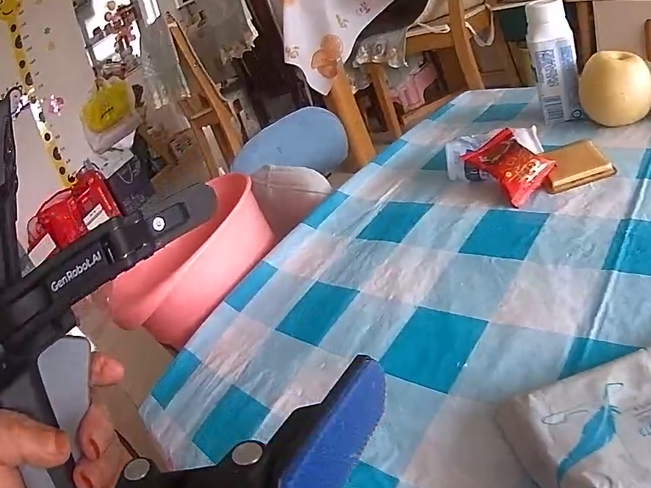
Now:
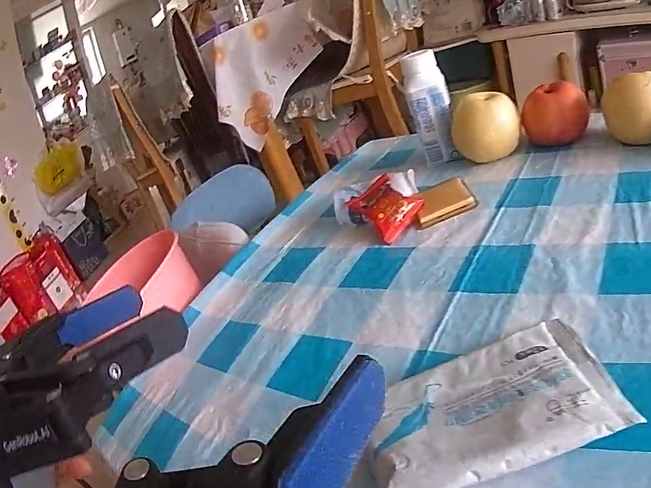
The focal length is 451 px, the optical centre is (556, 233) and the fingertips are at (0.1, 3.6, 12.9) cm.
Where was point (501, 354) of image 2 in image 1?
out of view
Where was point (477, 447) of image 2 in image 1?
out of view
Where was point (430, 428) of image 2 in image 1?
[623, 439]
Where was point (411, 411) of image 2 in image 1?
[590, 415]
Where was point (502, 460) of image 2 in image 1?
out of view
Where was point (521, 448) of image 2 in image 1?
out of view
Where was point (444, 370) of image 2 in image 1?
[622, 365]
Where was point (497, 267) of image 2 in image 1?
out of view
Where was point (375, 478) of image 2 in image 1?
out of view
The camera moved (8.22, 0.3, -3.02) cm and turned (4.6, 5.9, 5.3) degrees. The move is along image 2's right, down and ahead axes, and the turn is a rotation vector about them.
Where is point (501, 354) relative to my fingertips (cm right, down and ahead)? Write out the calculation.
Same point in image 1: out of view, so can't triangulate
Depth ≈ 24.8 cm
Right of the camera ≈ -3.1 cm
Down from the camera ≈ 6.9 cm
From the fingertips = (right, down, depth) - fingertips = (-3.1, 6.9, 24.8) - (0.1, 3.6, 12.9) = (-3.2, 3.3, 11.9) cm
Would the fingertips close on that exact spot? no
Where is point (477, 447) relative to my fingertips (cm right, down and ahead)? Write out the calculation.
Same point in image 1: out of view, so can't triangulate
Depth ≈ 18.9 cm
Right of the camera ≈ -3.7 cm
Down from the camera ≈ 9.9 cm
From the fingertips = (right, down, depth) - fingertips = (-3.7, 9.9, 18.9) - (0.1, 3.6, 12.9) = (-3.8, 6.3, 6.0) cm
Would the fingertips close on that exact spot? no
